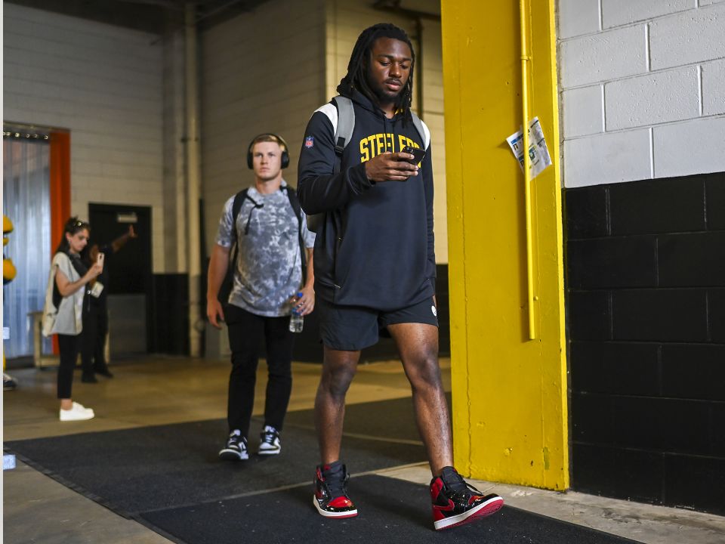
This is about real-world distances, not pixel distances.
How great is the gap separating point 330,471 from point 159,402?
3.85 metres

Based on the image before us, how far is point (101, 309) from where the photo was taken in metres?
8.48

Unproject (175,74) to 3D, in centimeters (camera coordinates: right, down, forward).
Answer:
(-251, -266, 1111)

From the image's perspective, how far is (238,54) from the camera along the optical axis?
10.4 metres

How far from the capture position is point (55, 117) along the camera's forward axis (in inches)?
419

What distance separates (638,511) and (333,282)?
1315mm

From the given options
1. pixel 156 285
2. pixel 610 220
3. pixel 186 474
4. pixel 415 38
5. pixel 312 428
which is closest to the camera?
pixel 610 220

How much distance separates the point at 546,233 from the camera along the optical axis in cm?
304

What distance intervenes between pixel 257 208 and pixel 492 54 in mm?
1387

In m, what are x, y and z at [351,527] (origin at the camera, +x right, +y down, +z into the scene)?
(-0.04, 0.85, 2.71)

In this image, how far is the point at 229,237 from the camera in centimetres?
402

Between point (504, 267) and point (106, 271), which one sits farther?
point (106, 271)

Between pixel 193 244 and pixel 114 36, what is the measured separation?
2.99 metres

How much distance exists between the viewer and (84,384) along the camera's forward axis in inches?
300

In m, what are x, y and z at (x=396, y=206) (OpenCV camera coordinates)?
(0.11, -0.22, 2.71)

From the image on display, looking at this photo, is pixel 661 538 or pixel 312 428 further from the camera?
pixel 312 428

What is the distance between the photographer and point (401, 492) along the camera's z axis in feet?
10.4

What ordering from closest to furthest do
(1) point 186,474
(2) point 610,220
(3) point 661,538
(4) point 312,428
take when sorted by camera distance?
(3) point 661,538
(2) point 610,220
(1) point 186,474
(4) point 312,428

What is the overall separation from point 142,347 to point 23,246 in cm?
201

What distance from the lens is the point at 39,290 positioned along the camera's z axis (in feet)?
34.7

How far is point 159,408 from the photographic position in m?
6.02

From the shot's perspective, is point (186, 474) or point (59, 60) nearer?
point (186, 474)

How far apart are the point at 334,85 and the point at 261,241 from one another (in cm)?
529
